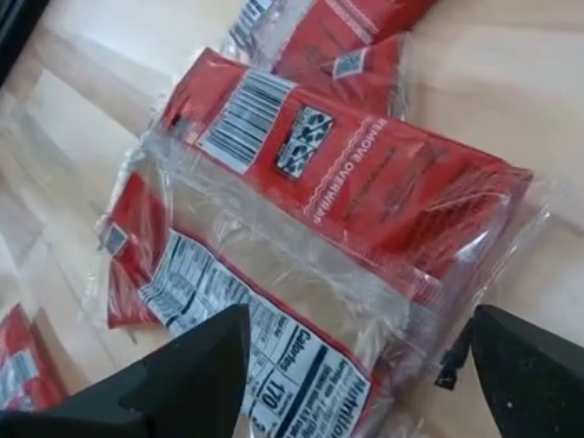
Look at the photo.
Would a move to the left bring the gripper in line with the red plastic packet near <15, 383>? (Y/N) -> Y
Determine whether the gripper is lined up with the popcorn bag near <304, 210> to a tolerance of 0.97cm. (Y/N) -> N
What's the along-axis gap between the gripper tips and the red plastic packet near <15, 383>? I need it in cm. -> 11cm
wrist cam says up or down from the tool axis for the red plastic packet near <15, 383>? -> Down
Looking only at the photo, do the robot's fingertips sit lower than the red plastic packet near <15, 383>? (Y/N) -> N
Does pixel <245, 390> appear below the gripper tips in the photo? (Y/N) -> Y
